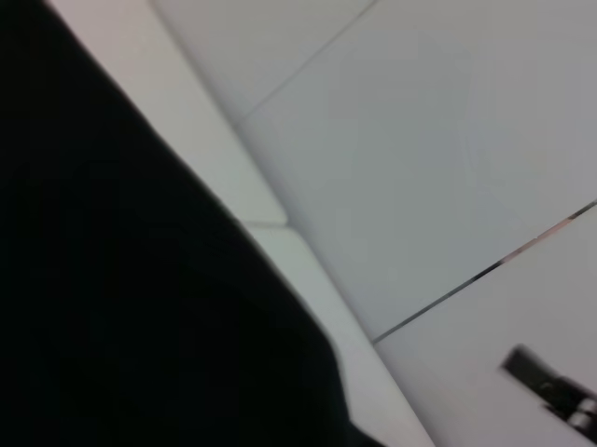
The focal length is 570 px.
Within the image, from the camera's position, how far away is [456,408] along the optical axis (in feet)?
2.38

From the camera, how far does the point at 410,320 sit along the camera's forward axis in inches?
29.51

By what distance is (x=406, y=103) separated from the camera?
749 millimetres

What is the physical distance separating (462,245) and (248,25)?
0.44m

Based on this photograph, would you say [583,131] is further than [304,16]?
No

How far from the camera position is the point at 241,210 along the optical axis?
684 millimetres

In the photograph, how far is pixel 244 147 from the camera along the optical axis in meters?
0.83

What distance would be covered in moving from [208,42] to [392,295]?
18.39 inches

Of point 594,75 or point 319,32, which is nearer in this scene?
point 594,75

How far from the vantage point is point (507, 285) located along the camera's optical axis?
0.70 m

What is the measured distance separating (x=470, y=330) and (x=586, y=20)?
0.39 metres

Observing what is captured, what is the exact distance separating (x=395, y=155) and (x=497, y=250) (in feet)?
0.58

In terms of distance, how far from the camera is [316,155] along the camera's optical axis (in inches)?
31.57

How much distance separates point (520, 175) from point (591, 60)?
0.496ft

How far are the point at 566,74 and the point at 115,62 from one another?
52.5 cm

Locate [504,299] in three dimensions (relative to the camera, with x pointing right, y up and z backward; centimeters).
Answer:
(26.0, -9.0, -70.4)

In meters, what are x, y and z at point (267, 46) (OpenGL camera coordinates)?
(-0.036, 0.263, -0.828)

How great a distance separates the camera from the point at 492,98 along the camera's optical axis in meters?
0.70

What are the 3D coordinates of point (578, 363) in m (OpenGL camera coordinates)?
(0.334, -0.160, -0.669)

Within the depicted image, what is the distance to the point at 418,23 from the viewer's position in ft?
2.43
